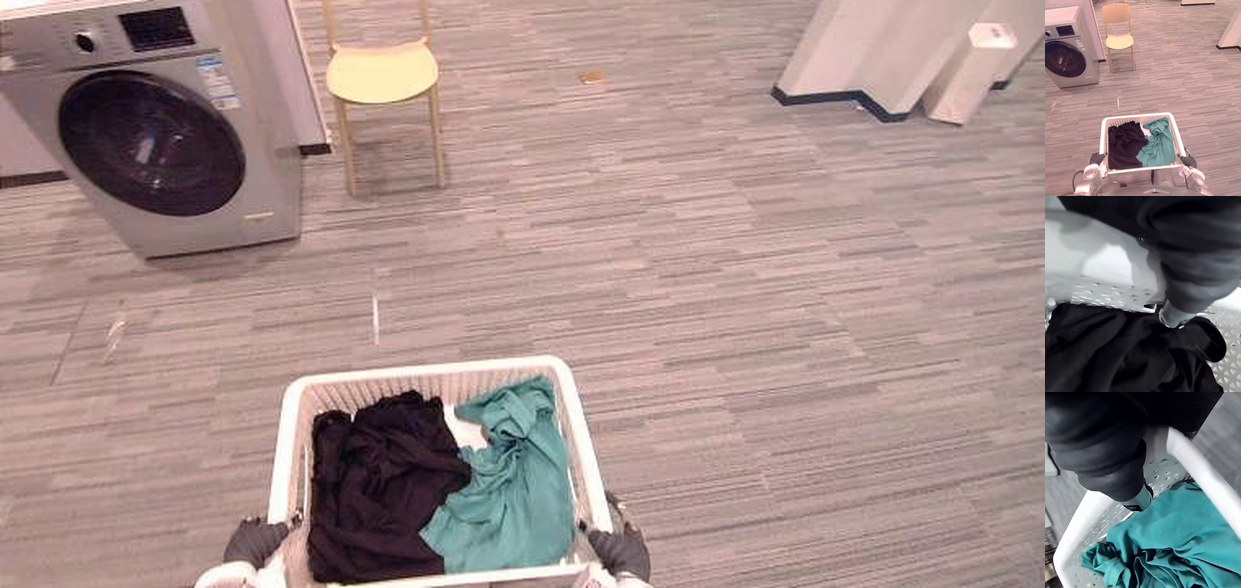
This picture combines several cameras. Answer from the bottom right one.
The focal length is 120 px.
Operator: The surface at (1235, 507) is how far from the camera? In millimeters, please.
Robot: 73 millimeters
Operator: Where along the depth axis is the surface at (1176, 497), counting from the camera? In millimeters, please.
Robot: 155 millimeters
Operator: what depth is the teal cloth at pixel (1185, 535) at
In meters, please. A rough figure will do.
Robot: 0.15 meters
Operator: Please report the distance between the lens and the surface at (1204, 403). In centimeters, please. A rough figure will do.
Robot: 7 centimeters
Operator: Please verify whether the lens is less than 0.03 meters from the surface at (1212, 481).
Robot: Nope
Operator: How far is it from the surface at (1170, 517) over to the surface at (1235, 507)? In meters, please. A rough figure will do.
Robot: 0.09 meters
